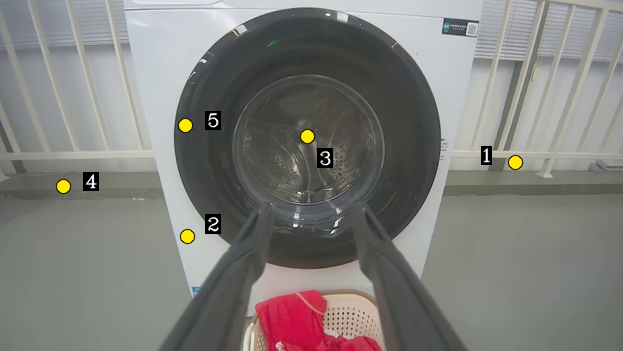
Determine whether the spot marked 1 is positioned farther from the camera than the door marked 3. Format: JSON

{"answer": true}

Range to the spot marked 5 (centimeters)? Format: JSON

{"answer_cm": 39.7}

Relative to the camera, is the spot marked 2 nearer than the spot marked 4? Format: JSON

{"answer": true}

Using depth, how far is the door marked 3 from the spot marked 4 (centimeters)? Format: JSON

{"answer_cm": 136.5}

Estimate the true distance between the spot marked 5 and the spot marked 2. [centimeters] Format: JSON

{"answer_cm": 25.7}

